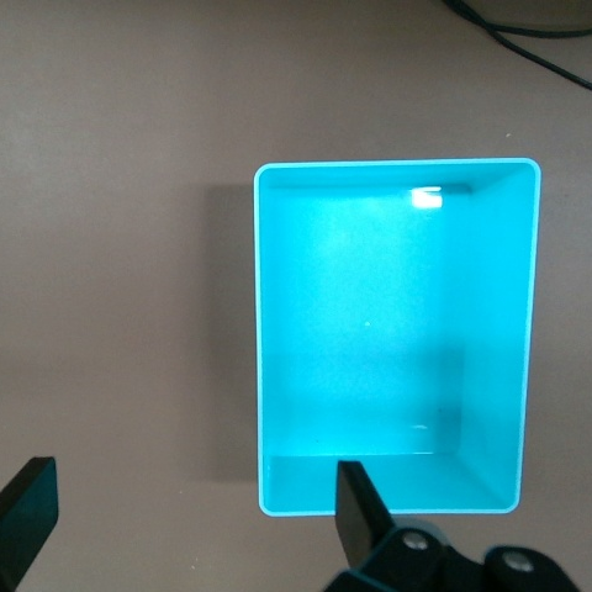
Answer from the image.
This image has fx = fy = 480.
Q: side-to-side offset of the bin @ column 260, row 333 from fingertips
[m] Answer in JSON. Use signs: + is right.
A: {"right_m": 0.038}
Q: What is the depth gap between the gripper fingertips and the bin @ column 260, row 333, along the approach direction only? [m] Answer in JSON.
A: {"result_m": 0.249}
